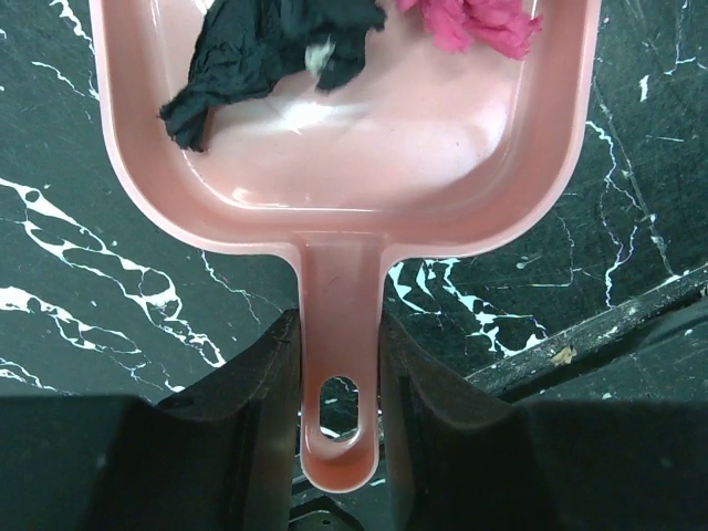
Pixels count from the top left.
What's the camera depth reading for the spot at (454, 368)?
0.227 m.
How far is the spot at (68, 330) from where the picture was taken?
0.223 m.
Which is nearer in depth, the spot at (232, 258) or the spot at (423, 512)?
The spot at (423, 512).
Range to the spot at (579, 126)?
0.121 m.
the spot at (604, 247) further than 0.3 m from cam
No.
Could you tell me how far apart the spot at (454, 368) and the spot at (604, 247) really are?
0.092 m.
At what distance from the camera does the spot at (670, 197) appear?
0.175 m.
